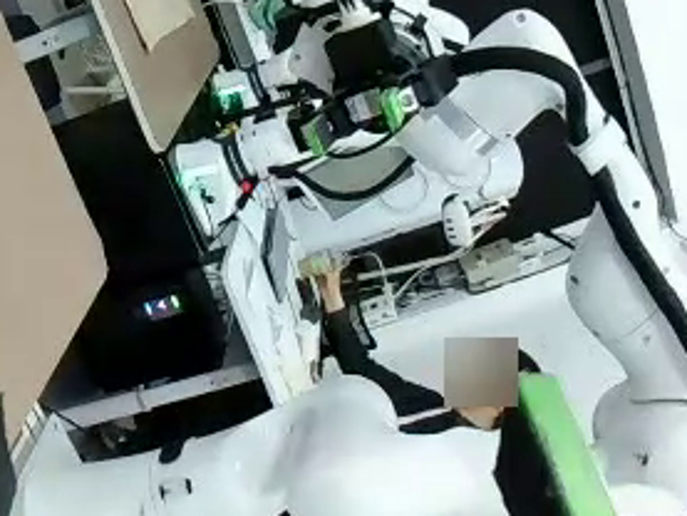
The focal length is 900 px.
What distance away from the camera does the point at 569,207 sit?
16.028ft

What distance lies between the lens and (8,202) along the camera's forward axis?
31.26 inches

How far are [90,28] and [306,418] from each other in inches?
45.55

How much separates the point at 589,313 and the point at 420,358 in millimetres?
3599

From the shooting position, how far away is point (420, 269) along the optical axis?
4841 millimetres

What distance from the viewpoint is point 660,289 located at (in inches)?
31.74

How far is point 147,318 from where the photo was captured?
2971 mm

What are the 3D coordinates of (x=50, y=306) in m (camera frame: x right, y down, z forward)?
(-0.273, 0.049, 0.813)

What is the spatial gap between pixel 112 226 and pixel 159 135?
29.6 centimetres

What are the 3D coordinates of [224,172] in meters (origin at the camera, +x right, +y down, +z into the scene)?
(-0.264, -0.189, 1.977)

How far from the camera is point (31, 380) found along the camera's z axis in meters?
0.732

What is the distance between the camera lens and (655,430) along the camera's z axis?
82.8 centimetres

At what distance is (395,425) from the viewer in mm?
879

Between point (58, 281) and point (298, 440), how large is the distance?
11.08 inches

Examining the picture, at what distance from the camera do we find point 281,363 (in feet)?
7.006

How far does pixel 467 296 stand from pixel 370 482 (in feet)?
13.482

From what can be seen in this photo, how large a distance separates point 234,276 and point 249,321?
107 mm

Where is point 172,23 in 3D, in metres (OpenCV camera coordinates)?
(-0.436, -0.598, 2.215)
